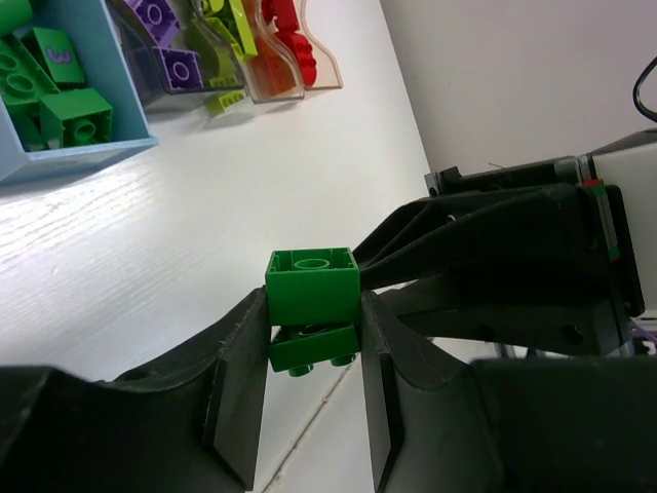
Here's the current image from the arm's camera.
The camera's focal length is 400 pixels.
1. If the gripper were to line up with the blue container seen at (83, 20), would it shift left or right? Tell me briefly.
Should be left.
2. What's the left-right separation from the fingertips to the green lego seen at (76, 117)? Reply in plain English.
For the green lego seen at (76, 117): 13.6 centimeters to the left.
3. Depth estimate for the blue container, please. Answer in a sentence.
The depth is 24.4 centimeters.
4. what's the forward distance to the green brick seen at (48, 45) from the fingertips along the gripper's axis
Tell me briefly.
About 16.5 centimeters along the axis.
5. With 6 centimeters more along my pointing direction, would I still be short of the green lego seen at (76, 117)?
yes
